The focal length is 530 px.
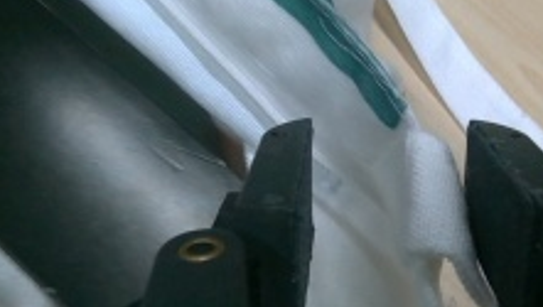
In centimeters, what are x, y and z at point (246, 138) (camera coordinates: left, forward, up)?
(0.6, 13.6, 0.4)

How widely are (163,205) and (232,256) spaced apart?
6.5 cm

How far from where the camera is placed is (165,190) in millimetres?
131

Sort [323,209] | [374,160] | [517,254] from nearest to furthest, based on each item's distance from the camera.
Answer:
[517,254] < [374,160] < [323,209]

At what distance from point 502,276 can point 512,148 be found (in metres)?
0.021

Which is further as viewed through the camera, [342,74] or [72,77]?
[72,77]

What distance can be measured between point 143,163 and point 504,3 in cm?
17.0

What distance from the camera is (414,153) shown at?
0.082m

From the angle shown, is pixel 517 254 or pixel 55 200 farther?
pixel 55 200

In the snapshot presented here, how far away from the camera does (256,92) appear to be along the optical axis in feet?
0.425

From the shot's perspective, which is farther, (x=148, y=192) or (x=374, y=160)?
(x=148, y=192)

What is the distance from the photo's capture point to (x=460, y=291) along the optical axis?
181 millimetres

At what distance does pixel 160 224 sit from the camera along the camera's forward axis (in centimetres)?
12.9

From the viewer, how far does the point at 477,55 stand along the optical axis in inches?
8.26

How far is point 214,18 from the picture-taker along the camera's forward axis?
0.424ft

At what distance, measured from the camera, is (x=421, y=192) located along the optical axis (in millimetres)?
77

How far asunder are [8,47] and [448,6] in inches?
6.42

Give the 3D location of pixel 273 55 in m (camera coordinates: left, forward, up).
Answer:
(-0.001, 0.122, 0.023)

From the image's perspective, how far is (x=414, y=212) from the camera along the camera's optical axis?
0.077 m

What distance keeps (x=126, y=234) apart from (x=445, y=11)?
159mm

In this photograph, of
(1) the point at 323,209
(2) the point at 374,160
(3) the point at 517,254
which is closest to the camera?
(3) the point at 517,254

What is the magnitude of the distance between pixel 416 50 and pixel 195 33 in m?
0.108

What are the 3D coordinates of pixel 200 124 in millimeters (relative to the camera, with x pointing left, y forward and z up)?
(18, 138, 8)
